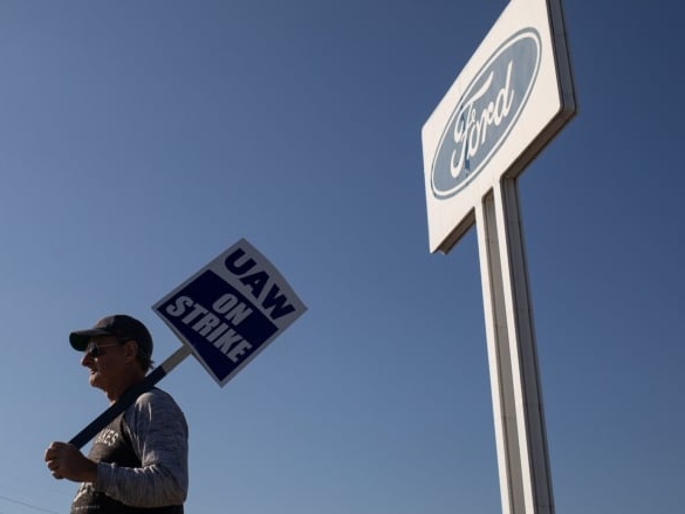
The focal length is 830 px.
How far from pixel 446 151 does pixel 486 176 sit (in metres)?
1.90

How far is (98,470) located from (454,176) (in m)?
9.11

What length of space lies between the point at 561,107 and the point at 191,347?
19.2 ft

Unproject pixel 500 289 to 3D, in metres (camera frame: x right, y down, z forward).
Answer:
(1.90, 0.39, 9.91)

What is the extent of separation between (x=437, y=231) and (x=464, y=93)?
201cm

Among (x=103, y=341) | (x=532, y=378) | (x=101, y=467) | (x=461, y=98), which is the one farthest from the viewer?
(x=461, y=98)

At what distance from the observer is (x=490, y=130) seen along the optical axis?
10172 mm

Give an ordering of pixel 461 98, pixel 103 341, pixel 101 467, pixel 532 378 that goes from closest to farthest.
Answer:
pixel 101 467, pixel 103 341, pixel 532 378, pixel 461 98

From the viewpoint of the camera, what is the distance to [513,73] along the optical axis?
9646mm

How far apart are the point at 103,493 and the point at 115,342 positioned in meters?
0.77

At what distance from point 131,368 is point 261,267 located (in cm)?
78

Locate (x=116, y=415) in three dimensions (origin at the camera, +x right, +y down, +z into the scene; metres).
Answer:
(-0.89, 0.62, 3.28)

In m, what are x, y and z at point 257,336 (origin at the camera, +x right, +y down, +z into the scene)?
(-0.40, 0.37, 3.88)

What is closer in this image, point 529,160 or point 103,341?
point 103,341

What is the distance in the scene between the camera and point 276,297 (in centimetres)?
395

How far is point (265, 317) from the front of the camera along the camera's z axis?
12.9ft

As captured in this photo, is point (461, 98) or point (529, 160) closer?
point (529, 160)

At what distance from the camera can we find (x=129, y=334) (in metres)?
3.63

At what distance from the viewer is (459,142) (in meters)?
11.4

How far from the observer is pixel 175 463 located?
9.77 feet

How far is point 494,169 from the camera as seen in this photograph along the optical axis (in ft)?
32.4

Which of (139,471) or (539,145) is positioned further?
(539,145)

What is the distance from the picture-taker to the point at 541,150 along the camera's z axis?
9181 mm
